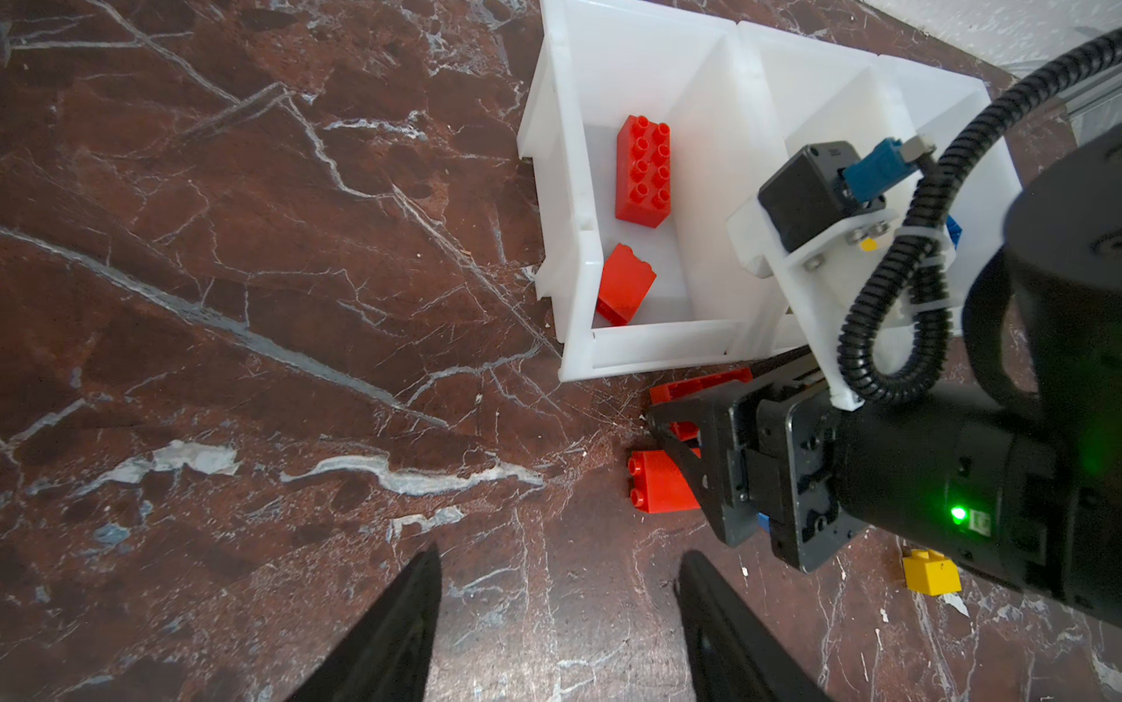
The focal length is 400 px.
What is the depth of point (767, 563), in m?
0.252
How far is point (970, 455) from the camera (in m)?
0.121
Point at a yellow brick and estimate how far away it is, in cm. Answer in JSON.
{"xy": [929, 568], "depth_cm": 27.2}
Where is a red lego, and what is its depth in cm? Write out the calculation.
Pixel: (644, 137)
Edge pixels: (642, 224), (645, 117)
Size in the image = sqrt((645 - 642)^2 + (224 - 117)^2) = 107 px
Real size: about 6.8 cm
Depth = focal length * real size / size in the image = 400 * 6.8 / 107 = 25.4 cm
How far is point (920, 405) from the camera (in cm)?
13.7
